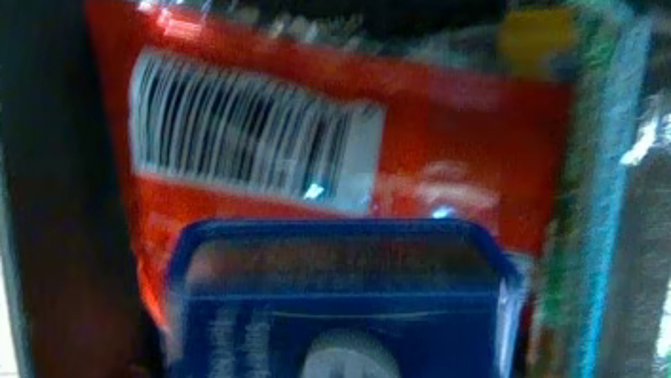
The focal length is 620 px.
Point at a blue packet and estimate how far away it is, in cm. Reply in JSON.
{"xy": [341, 335], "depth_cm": 7.8}
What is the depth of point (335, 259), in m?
0.080
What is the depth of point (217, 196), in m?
0.100
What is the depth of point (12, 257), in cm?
10.8
